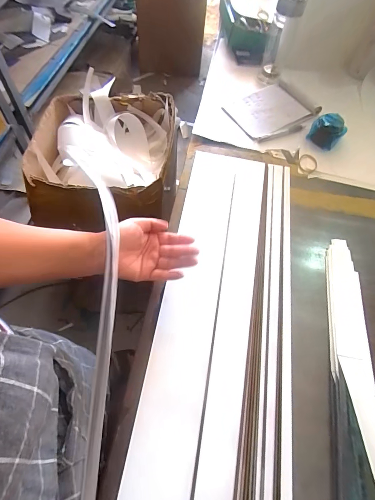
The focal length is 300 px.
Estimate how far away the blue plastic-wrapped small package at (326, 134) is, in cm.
69.5
